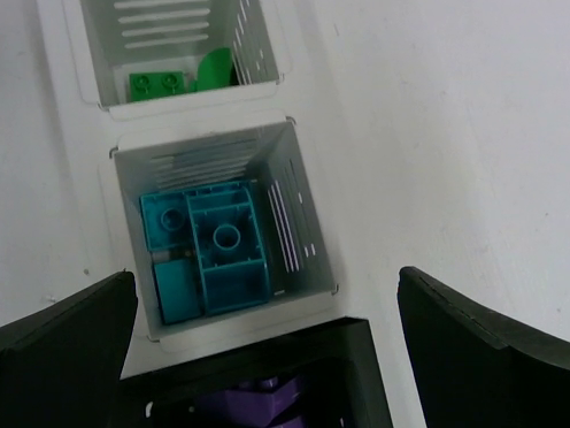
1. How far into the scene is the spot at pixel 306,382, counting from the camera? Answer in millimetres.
About 219 mm from the camera.
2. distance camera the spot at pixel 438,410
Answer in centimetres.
About 11.1 cm.
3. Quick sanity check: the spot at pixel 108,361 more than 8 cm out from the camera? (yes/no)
Yes
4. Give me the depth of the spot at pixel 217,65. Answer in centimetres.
Somewhere near 26.6 cm.
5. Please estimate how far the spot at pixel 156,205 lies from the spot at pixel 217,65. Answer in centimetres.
It comes to 8.9 cm.
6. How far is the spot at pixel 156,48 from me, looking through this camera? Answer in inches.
Estimated at 11.0 in.
